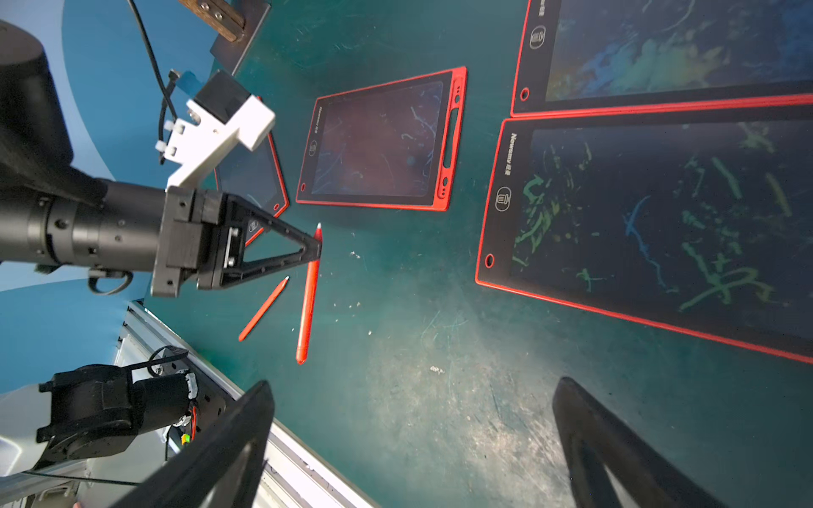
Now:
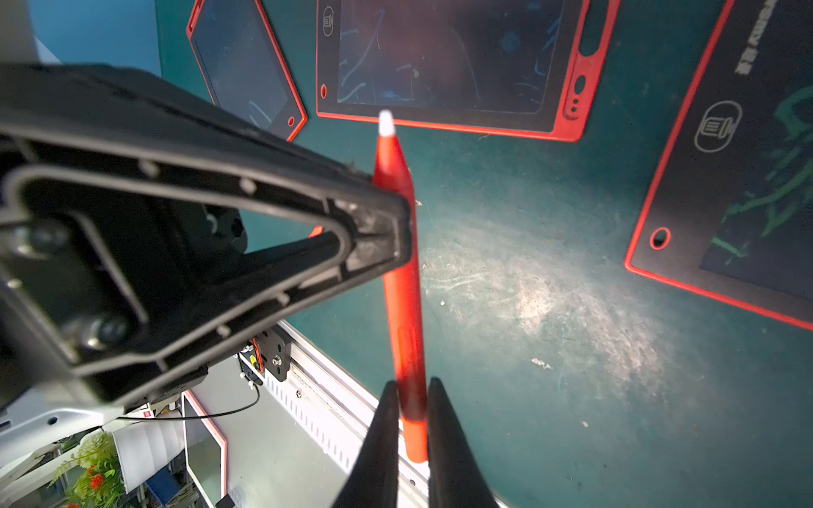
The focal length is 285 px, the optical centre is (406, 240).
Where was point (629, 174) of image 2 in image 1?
[471, 226]
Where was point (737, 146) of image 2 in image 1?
[514, 208]
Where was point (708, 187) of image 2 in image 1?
[507, 230]
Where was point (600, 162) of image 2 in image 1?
[457, 221]
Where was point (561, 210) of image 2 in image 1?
[440, 251]
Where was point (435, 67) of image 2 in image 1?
[371, 174]
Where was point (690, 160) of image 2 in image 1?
[495, 216]
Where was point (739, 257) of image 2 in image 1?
[525, 266]
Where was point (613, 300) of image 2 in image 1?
[473, 307]
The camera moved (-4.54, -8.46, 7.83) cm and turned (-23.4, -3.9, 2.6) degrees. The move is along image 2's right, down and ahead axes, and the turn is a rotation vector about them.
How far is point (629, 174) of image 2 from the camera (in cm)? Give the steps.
In image 1: (471, 226)
Lens distortion: small
Without the rotation = (471, 226) rotated by (23.4, 3.9, -2.6) degrees = (497, 94)
Shift in x = 497 - 629 = -132 px
Pixels from centre = 497 - 406 = 91 px
Depth = (focal length * move right - pixels from centre * move ahead) / shift = (285 * (-4.54) - 91 * 7.83) / (-132) = (-1293.9 - 712.53) / (-132) = -2006.43 / (-132) = 15.2 cm
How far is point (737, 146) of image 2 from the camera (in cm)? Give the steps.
In image 1: (514, 208)
Lens distortion: small
Without the rotation = (514, 208) rotated by (23.4, 3.9, -2.6) degrees = (551, 67)
Shift in x = 551 - 737 = -186 px
Pixels from centre = 551 - 406 = 145 px
Depth = (focal length * move right - pixels from centre * move ahead) / shift = (285 * (-4.54) - 145 * 7.83) / (-186) = (-1293.9 - 1135.35) / (-186) = -2429.25 / (-186) = 13.1 cm
